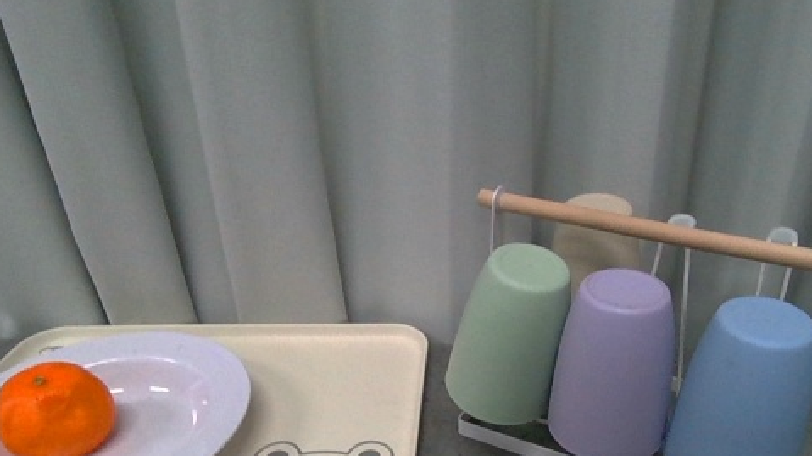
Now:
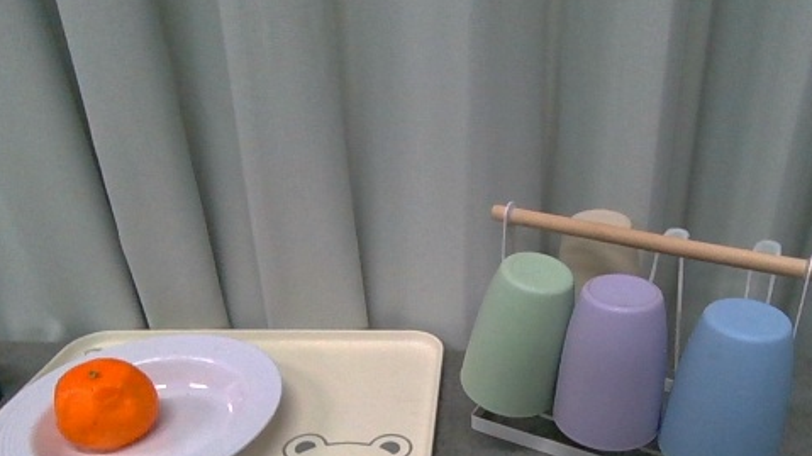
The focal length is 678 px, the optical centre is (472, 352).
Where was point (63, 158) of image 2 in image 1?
[3, 139]
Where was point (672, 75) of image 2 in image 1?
[676, 43]
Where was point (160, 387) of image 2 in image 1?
[116, 391]
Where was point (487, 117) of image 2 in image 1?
[472, 92]
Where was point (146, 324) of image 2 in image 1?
[105, 318]
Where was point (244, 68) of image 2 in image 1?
[200, 37]
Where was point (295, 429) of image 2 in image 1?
[266, 437]
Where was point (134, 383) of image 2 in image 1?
[85, 390]
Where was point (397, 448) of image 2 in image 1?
out of view
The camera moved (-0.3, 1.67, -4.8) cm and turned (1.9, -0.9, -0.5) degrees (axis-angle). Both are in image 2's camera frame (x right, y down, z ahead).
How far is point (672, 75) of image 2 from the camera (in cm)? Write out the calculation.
In image 1: (676, 43)
Lens distortion: small
Without the rotation = (676, 43) rotated by (-1.9, 0.9, 0.5) degrees = (687, 70)
Disparity in x = 687 - 672 = 15 px
Pixels from centre = 687 - 472 = 215 px
Depth = (focal length * move right - pixels from centre * move ahead) / disparity = (678 * (-0.3) - 215 * (-4.8)) / 15 = (-203.4 - (-1032)) / 15 = 828.6 / 15 = 55.2 cm
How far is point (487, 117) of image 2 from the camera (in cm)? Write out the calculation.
In image 1: (472, 92)
Lens distortion: small
Without the rotation = (472, 92) rotated by (-1.9, 0.9, 0.5) degrees = (485, 117)
Disparity in x = 485 - 487 = -2 px, too small to triangulate
Depth by eye ~ 56.2 cm
